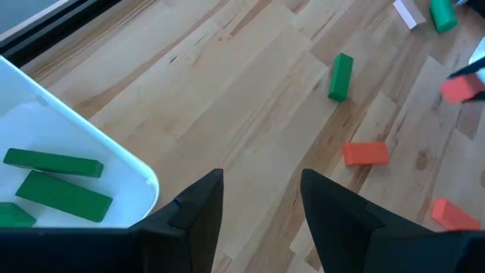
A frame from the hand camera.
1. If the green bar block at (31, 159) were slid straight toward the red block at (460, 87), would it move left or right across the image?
Right.
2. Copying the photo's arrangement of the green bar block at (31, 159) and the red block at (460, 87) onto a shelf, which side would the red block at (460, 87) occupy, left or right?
Right.
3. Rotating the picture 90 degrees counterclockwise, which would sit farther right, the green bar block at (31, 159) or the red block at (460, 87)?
The green bar block.
